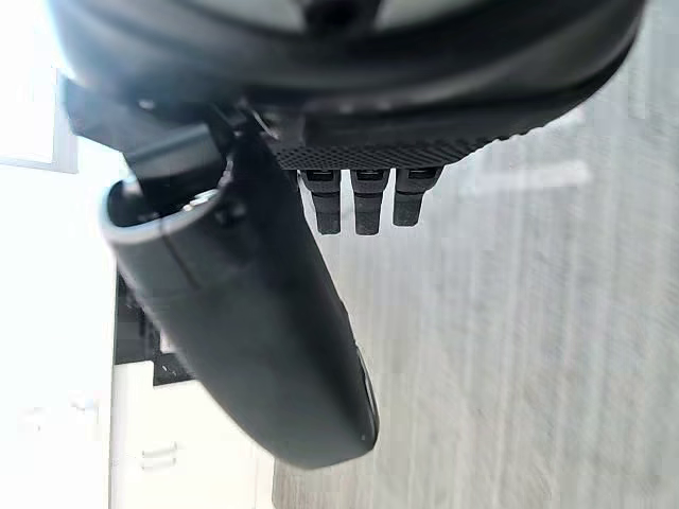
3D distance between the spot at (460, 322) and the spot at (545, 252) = 260 mm
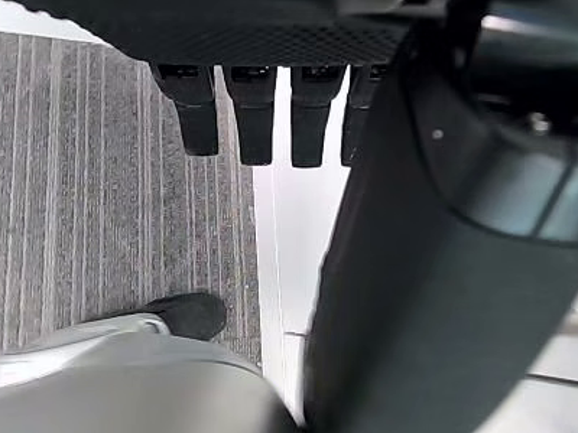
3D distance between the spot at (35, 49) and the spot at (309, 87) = 615 mm
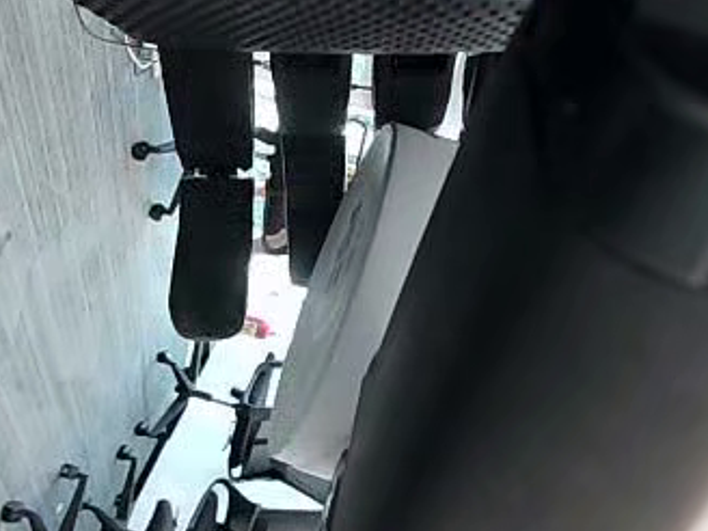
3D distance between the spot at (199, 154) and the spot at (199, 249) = 21 mm
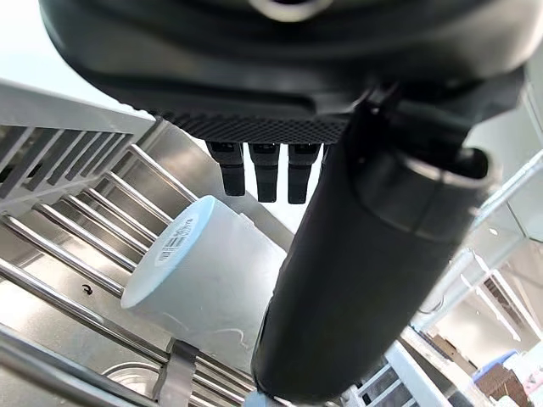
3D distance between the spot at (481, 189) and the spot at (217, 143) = 106 mm
